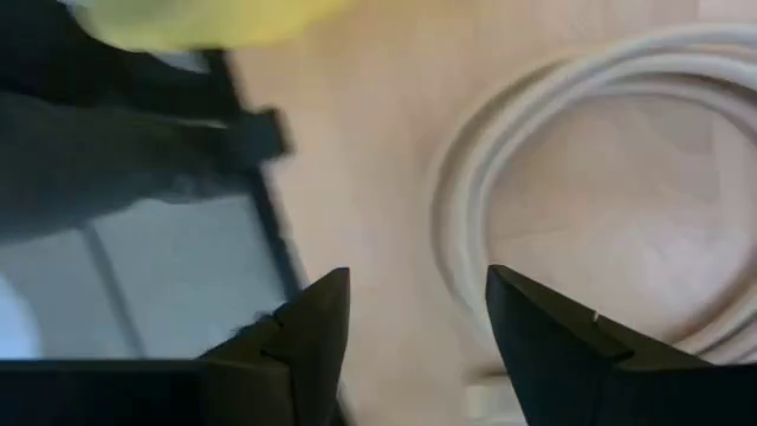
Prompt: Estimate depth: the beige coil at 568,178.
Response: Roughly 14.6 centimetres from the viewpoint.

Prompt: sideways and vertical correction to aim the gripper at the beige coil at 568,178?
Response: Move 6.2 centimetres right and 1.8 centimetres up.

